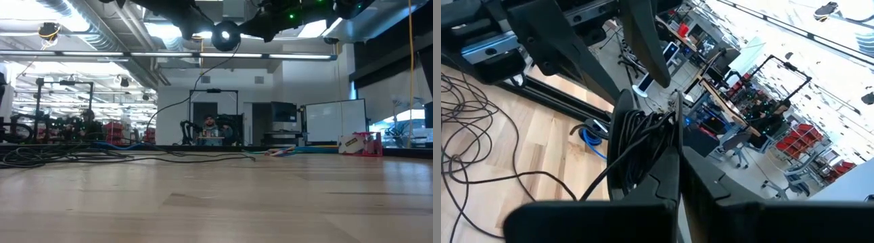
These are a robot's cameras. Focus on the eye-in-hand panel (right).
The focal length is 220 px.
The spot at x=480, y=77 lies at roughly 16 centimetres from the camera.
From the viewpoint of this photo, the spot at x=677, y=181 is 7 centimetres away.
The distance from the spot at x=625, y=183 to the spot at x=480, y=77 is 14 centimetres.
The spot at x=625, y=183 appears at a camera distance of 13 centimetres.
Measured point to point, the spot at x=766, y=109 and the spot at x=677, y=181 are 361 centimetres apart.
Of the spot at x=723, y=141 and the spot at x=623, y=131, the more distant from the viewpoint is the spot at x=723, y=141.
